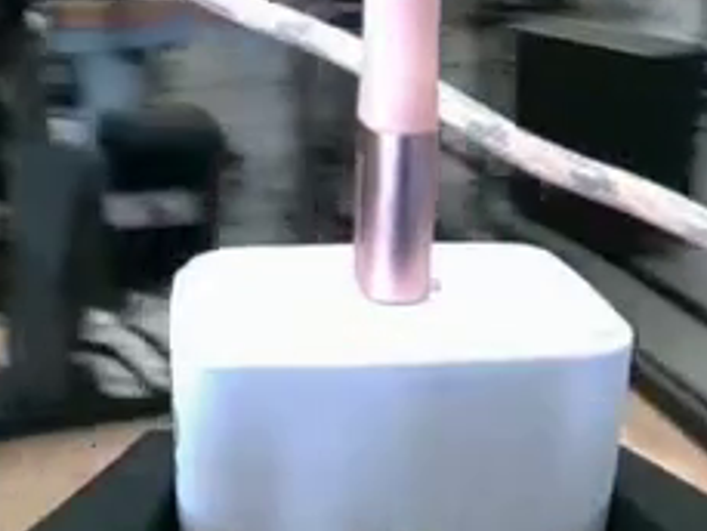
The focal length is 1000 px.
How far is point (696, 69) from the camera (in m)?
2.468
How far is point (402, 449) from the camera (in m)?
0.083
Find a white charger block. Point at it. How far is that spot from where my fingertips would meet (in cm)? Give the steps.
Where the fingertips would meet: pixel (385, 474), depth ~ 10.9 cm
White charger block: pixel (399, 430), depth ~ 8.3 cm
Forward = object depth - fingertip depth = 8.3 - 10.9 = -2.6 cm
Right of the fingertips ~ -0.1 cm
Down from the fingertips ~ -0.8 cm
Distance = sqrt(forward**2 + right**2 + down**2) = sqrt((-2.6)**2 + (-0.1)**2 + (-0.8)**2) = 2.7 cm
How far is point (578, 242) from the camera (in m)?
2.691
